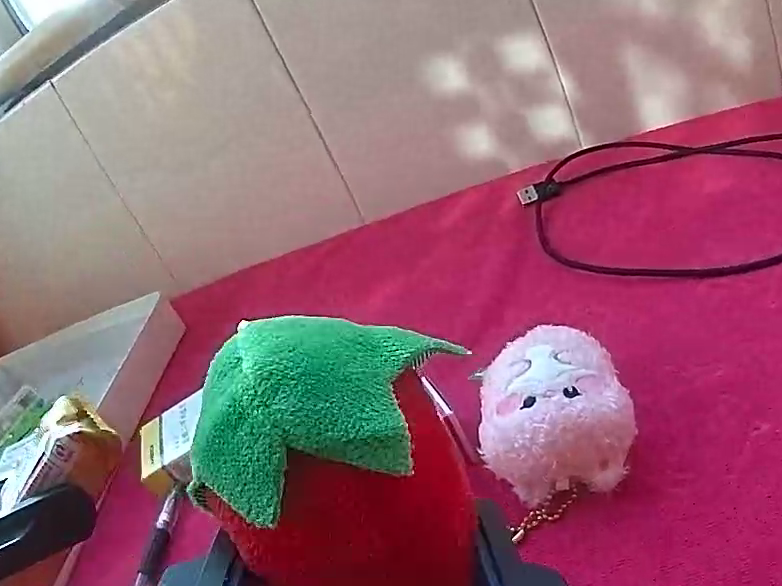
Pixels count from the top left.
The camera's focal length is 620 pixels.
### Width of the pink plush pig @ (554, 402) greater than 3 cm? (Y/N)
Y.

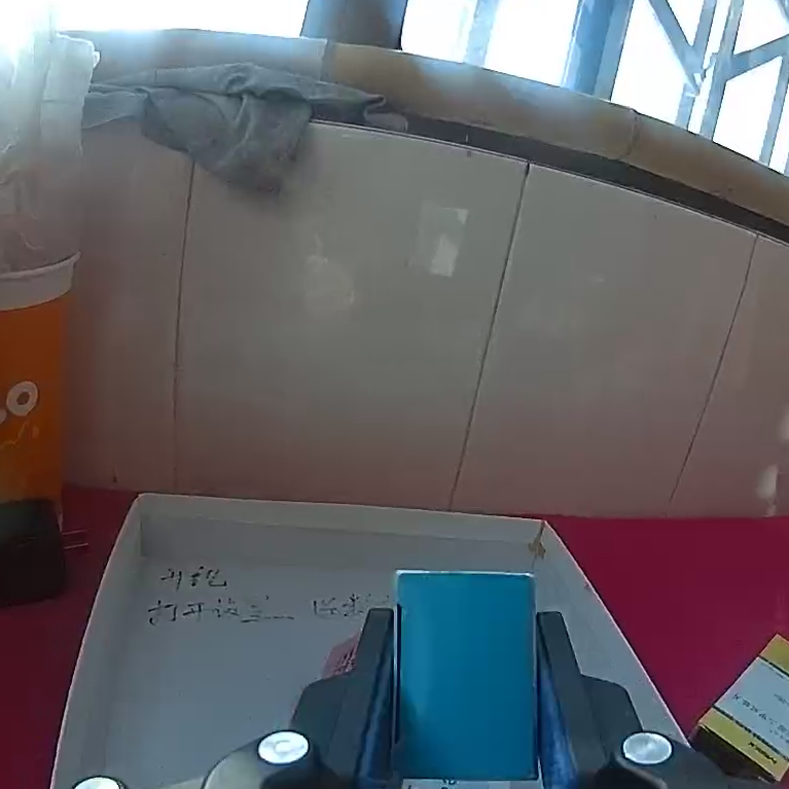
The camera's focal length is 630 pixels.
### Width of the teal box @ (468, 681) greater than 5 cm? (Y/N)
N.

